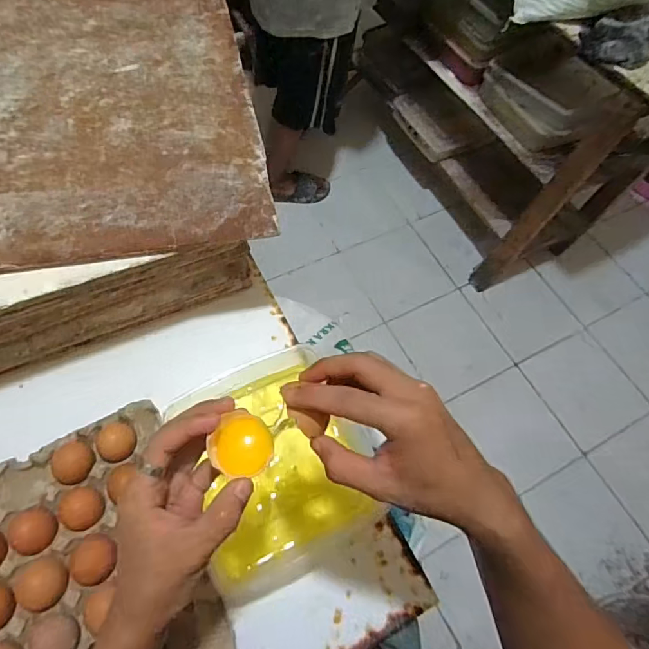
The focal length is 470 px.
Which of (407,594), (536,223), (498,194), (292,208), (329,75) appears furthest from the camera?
(292,208)

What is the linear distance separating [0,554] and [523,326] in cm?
147.1

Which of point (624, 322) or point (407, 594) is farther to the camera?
point (624, 322)

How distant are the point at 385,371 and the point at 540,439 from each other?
136.0cm

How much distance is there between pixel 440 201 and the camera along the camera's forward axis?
1787 millimetres

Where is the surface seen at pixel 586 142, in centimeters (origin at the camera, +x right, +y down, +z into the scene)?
(59.1, -42.4, 110.4)

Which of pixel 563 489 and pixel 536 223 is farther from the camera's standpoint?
pixel 563 489

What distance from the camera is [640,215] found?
157.5cm

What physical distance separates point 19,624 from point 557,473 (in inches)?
54.99

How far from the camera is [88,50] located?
592 millimetres

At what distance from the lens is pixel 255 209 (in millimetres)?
524

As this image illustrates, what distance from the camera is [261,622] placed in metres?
0.518

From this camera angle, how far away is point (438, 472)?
0.296 meters

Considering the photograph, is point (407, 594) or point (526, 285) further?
point (526, 285)

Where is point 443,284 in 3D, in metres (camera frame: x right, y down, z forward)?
(0.395, -0.150, 1.644)

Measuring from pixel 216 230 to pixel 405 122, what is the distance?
1270mm

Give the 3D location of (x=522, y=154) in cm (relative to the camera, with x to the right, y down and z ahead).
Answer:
(52.4, -46.4, 128.2)

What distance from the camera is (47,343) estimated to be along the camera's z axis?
0.556 meters

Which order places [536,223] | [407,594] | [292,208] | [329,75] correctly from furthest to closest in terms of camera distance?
[292,208], [536,223], [329,75], [407,594]

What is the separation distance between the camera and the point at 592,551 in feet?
4.649

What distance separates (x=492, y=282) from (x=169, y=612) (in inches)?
59.08

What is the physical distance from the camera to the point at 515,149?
1292 mm

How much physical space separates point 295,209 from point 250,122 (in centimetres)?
106.6
